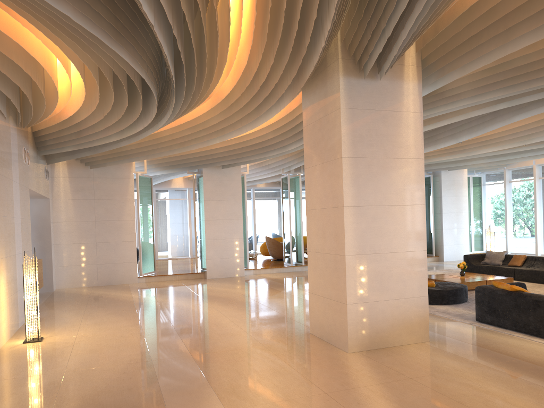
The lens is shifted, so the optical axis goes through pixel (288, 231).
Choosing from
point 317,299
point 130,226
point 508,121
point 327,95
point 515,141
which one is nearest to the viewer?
point 327,95

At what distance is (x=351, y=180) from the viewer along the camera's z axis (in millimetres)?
6028

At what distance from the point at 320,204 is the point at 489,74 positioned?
10.3 ft

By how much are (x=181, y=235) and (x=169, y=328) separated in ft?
48.5

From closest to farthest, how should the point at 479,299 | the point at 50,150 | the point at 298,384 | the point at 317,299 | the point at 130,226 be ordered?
the point at 298,384
the point at 317,299
the point at 479,299
the point at 50,150
the point at 130,226

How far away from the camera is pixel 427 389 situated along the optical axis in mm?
4660

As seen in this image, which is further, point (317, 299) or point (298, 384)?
point (317, 299)

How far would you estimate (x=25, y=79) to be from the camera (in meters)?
7.10

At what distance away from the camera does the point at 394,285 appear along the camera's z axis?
20.5ft

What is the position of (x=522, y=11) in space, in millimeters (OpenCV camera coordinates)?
(2373, -2227, 4773)

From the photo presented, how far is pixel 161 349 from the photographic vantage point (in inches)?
257

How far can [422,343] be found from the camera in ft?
20.8

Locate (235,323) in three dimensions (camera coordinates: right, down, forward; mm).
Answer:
(-906, 1583, 8102)

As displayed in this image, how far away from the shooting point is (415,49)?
6.36m

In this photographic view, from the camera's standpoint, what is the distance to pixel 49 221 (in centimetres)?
1314

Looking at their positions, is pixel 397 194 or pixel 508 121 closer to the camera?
pixel 397 194

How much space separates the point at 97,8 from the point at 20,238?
5.90 meters

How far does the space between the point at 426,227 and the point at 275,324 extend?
1248 centimetres

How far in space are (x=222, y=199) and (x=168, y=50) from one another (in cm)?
1005

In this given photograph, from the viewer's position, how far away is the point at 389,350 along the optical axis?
6069 millimetres

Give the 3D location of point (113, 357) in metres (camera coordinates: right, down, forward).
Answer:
(-2.31, 1.66, 6.21)

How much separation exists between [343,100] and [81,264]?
35.6 feet

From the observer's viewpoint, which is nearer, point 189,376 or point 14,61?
point 189,376
